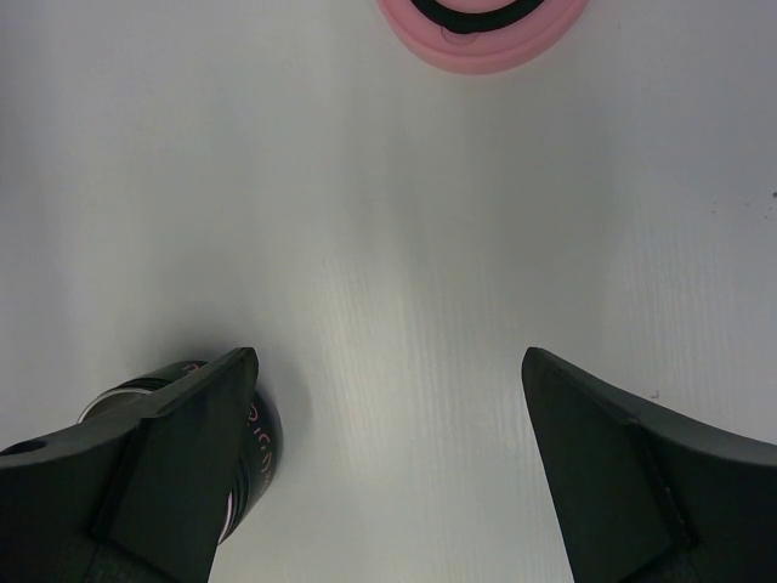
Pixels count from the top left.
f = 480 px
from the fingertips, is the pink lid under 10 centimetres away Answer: No.
